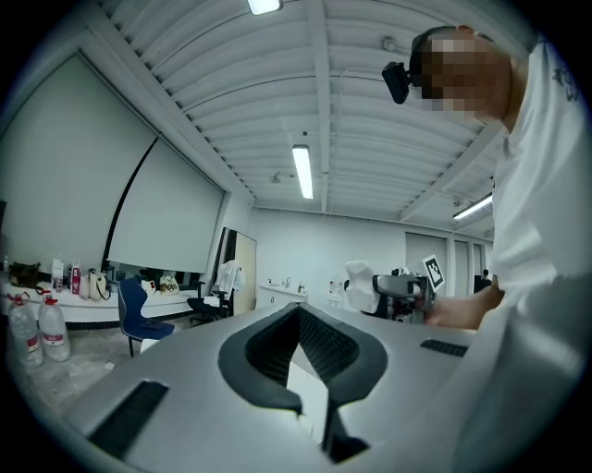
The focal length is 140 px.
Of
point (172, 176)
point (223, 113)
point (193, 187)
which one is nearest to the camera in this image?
point (223, 113)

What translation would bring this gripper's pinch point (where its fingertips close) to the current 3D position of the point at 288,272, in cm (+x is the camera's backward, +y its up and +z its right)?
(-340.2, -89.2, -23.0)

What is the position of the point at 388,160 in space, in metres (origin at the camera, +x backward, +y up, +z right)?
(-1.800, 1.179, 1.441)

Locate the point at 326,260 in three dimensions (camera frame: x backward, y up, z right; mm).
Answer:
(-3443, -624, 760)

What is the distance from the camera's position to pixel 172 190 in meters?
1.83

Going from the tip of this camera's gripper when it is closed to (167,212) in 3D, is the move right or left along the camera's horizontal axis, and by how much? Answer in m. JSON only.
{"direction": "left", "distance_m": 2.141}

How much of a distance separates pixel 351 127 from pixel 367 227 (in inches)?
104.13

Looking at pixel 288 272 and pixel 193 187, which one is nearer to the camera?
pixel 193 187

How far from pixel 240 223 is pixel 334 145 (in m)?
2.91

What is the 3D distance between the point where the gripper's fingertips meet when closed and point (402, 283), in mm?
178

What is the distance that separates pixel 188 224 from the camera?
2.25m

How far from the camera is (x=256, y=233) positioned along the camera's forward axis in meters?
3.97

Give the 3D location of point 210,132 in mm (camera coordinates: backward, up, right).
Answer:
(-1785, 1709, -1429)

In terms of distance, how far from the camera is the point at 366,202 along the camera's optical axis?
3.17 metres

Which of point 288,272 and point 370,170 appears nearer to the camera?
point 370,170

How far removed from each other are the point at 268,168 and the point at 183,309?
3156mm

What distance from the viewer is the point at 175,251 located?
2017 millimetres

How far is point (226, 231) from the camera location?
296.2cm

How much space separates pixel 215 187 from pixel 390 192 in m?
3.82

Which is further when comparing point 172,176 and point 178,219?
point 178,219

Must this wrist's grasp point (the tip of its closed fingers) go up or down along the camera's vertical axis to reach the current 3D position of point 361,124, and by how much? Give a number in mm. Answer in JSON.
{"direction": "up", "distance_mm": 1444}

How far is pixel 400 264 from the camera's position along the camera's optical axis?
3.10 metres

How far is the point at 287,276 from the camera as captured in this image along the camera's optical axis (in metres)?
3.48

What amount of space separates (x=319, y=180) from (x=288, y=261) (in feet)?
6.97

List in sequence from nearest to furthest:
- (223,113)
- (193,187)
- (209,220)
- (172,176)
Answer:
(223,113)
(172,176)
(193,187)
(209,220)

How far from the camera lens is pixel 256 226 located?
4.03m

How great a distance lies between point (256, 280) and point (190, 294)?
1671 millimetres
